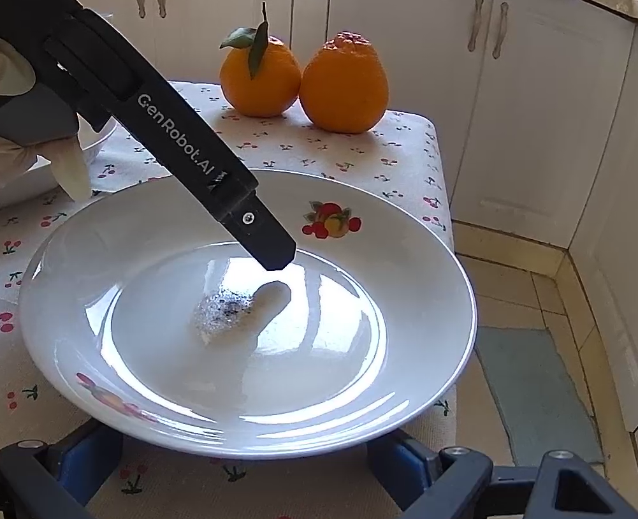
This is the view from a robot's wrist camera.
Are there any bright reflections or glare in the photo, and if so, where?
Yes, on the shiny white dish.
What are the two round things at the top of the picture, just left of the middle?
They are two orange citrus fruits.
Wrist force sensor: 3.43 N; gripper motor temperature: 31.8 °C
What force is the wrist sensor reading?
3.43 N
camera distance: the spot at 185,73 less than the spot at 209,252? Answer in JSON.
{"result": false}
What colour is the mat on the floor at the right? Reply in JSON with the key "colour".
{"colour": "grey-green"}
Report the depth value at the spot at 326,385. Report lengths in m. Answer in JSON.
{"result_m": 0.155}
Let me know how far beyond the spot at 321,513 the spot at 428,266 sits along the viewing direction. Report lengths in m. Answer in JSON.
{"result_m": 0.055}
